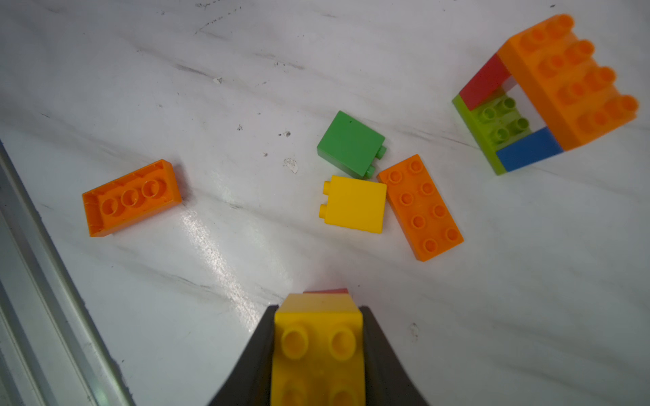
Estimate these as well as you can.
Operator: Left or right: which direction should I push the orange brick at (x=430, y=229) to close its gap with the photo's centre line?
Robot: left
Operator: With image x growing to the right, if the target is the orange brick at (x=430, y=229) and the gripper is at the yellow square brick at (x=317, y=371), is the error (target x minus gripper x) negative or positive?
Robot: positive
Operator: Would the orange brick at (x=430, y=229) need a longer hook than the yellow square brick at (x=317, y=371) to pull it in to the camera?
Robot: yes
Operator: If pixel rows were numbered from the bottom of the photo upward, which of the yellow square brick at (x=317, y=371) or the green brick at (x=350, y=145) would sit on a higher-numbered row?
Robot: the green brick
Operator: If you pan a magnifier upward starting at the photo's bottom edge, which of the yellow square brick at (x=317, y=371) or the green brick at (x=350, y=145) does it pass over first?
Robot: the yellow square brick
